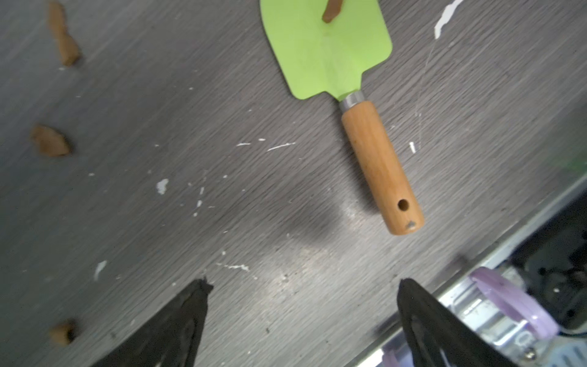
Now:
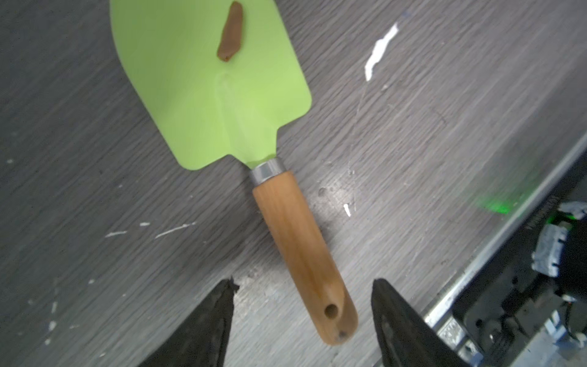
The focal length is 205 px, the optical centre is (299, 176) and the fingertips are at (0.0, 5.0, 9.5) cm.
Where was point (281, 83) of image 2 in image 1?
[367, 37]
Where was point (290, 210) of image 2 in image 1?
[373, 125]
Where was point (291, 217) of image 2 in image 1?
[374, 130]
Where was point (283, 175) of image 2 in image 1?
[367, 102]
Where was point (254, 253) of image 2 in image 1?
[334, 173]
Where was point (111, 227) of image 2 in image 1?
[241, 139]
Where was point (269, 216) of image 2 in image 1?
[355, 130]
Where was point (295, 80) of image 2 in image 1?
[380, 33]
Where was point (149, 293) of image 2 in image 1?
[259, 191]
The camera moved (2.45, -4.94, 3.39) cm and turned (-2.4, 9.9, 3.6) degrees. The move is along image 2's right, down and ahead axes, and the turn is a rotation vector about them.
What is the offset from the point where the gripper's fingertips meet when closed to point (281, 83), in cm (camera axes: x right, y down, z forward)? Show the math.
Same point in image 1: (367, 37)
Lens distortion: small, but non-square pixels can throw off triangulation
Depth by eye ~ 10.0 cm
Right of the camera ~ -0.9 cm
Down from the camera ~ -4.3 cm
Offset = (right, down, depth) - fingertips = (-0.9, -4.3, 10.0) - (0.0, 5.0, 9.5) = (-0.9, -9.3, 0.5) cm
Would the fingertips close on that exact spot? no
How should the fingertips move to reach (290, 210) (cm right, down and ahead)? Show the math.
Same point in image 1: (373, 125)
Lens distortion: small
Without the rotation = (373, 125) rotated by (2.4, -9.9, -3.6) degrees = (332, 115)
Disparity in y = 115 - 210 = -95 px
Pixels from centre = 115 - 176 = -61 px
Depth = (focal length * move down - pixels from centre * move ahead) / disparity = (205 * (-4.94) - (-61) * 3.39) / (-95) = (-1012.7 - (-206.79)) / (-95) = -805.91 / (-95) = 8.5 cm
Right of the camera = (x - centre x) * depth / focal length = (290 - 299) * 8.5 / 205 = -0.4 cm
Down from the camera = (y - centre y) * depth / focal length = (210 - 176) * 8.5 / 205 = 1.4 cm
Offset = (right, down, depth) - fingertips = (-0.4, 1.4, 8.5) - (0.0, 5.0, 9.5) = (-0.4, -3.6, -1.0) cm
Would the fingertips close on that exact spot? no
